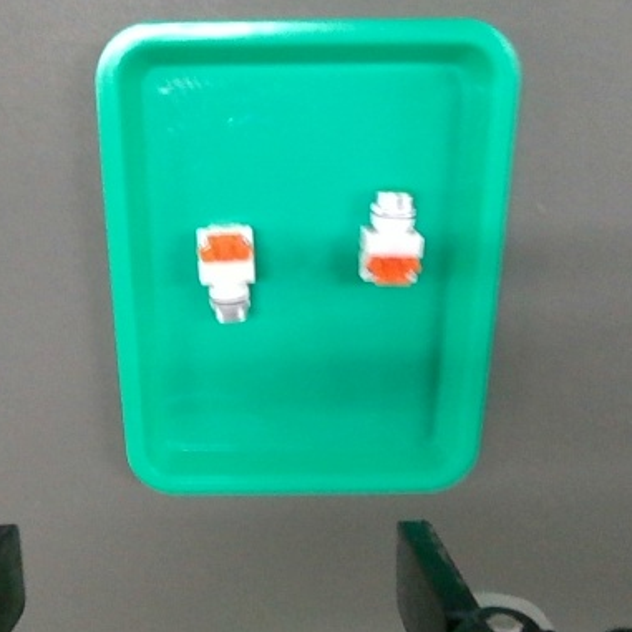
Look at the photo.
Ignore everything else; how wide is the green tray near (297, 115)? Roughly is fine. 0.26 m, roughly.
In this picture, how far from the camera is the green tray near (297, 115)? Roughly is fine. It's roughly 0.43 m from the lens.
